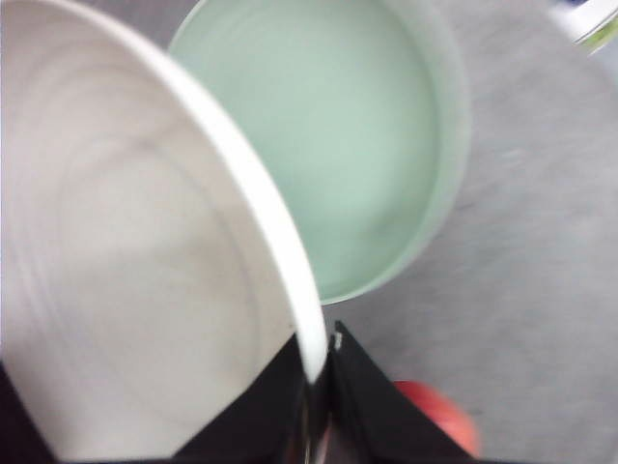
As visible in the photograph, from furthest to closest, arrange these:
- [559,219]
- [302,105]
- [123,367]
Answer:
1. [559,219]
2. [302,105]
3. [123,367]

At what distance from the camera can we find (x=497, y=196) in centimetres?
45.3

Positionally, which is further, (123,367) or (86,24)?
(123,367)

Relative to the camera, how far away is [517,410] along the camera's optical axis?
365 mm

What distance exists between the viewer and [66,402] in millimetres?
208

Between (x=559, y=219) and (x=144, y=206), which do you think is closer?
(x=144, y=206)

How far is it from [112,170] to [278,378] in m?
0.109

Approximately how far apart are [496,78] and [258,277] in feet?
1.620

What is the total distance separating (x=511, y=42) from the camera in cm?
57.0

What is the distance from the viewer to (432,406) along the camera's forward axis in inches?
10.78

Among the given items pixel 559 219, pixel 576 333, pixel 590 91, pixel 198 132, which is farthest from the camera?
pixel 590 91

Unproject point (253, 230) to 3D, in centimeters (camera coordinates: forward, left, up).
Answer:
(13.8, 2.1, 0.0)

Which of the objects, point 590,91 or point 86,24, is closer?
point 86,24

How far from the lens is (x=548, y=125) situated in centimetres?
52.8

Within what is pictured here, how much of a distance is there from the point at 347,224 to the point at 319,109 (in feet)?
0.248

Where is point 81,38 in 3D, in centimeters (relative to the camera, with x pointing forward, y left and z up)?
(14.8, 8.1, 6.5)

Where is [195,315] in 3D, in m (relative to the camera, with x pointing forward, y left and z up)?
(0.158, 0.045, -0.030)

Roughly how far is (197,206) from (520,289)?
36.0 centimetres

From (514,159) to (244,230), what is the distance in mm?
425

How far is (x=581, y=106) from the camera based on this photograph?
22.26 inches

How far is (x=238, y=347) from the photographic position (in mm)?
152

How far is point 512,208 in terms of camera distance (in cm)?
45.4

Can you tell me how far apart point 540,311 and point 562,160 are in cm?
19.9
